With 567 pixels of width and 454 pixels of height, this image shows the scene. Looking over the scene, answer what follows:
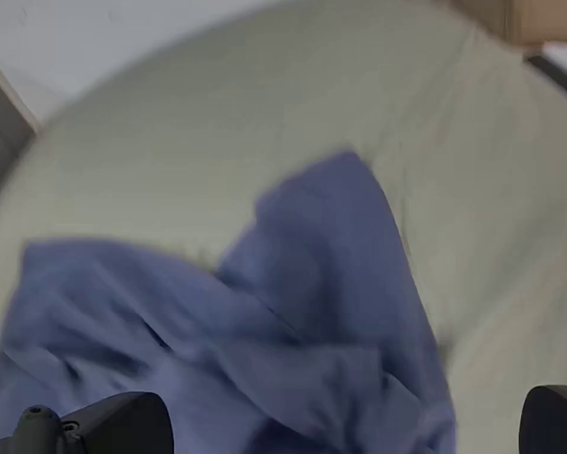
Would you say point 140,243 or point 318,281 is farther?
point 140,243

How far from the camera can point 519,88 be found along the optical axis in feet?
1.05

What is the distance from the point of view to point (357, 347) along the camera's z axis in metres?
0.21

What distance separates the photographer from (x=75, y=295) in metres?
0.35

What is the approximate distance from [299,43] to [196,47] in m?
0.37

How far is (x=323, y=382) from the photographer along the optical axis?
193 mm

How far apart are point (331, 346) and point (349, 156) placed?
19.7cm

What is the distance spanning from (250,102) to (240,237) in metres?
0.25

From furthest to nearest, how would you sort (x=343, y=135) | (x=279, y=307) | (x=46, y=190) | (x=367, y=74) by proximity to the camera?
1. (x=46, y=190)
2. (x=367, y=74)
3. (x=343, y=135)
4. (x=279, y=307)

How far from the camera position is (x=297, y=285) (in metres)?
0.26

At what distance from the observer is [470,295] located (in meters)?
0.21

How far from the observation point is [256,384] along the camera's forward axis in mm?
205

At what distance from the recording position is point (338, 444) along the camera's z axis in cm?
16.9

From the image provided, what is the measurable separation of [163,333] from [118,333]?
0.202 feet

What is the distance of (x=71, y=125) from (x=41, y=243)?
0.54 meters

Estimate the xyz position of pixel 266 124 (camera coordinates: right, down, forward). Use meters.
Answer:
(-0.024, -0.132, 0.429)

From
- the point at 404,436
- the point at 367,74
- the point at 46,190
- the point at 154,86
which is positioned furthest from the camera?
the point at 154,86

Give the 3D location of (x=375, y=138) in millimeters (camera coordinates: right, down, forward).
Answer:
(96, -95, 343)

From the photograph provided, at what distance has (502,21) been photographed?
377 millimetres

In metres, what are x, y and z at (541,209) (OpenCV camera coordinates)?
(0.215, -0.017, 0.227)

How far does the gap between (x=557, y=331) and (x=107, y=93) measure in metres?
1.12

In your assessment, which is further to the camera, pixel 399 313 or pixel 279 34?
pixel 279 34

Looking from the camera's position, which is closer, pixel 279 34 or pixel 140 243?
pixel 140 243
